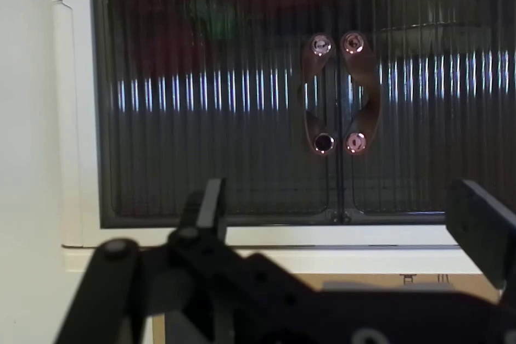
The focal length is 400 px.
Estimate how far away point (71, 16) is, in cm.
34.2
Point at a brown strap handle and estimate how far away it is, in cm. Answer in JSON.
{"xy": [357, 52], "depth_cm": 31.8}
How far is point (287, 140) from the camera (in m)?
0.330
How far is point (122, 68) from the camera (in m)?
0.342
